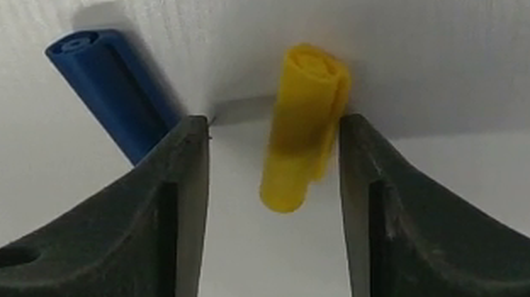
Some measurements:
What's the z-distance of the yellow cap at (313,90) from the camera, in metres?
It's roughly 0.13 metres from the lens.
